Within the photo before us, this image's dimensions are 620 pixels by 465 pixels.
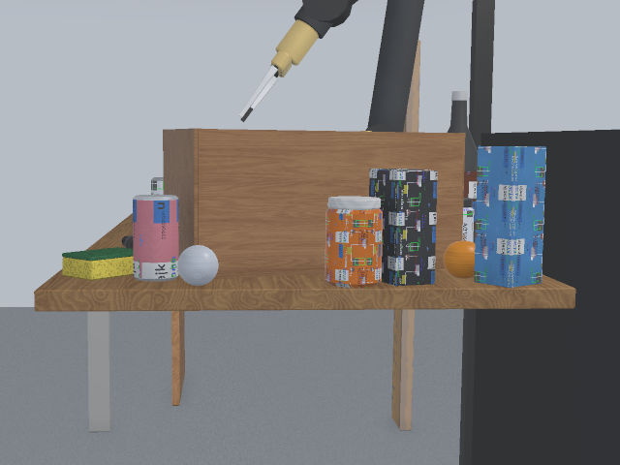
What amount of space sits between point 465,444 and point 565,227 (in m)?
1.09

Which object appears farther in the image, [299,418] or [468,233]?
[299,418]

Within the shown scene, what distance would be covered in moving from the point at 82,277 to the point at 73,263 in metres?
0.03

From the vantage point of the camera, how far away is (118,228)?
2.10 m

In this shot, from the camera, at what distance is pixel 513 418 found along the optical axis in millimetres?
2444

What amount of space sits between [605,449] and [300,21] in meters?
1.08

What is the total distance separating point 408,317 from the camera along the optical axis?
341.9cm

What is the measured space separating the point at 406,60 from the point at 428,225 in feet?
2.10

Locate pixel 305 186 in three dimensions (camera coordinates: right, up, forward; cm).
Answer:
(-0.7, 7.0, 138.6)

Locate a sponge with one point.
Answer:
(98, 263)

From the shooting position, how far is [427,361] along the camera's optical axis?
456.1 centimetres

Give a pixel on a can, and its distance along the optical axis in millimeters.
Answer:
[155,237], 1305 millimeters

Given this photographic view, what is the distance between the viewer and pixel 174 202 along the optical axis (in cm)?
131.9

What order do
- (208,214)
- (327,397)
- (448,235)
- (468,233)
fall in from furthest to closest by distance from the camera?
(327,397)
(468,233)
(448,235)
(208,214)

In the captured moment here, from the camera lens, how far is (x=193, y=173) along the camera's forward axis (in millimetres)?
1330

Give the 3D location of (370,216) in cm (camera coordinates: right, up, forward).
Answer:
(8.4, 2.2, 127.0)

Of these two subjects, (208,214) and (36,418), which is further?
(36,418)

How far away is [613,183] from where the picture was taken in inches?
71.76

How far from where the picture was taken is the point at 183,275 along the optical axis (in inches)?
49.75
